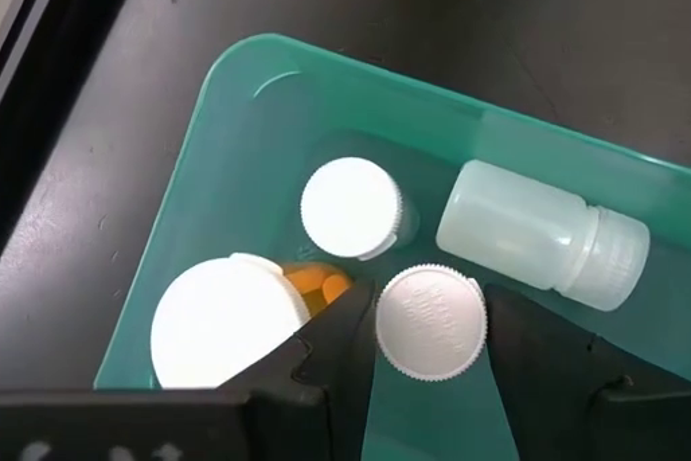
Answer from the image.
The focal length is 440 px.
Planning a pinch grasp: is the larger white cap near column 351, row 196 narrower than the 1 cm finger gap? No.
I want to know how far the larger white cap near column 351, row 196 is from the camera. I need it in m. The depth is 0.110 m.
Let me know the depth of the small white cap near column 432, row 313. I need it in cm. Looks like 9.9 cm.
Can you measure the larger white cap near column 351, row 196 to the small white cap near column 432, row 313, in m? I get 0.035 m.
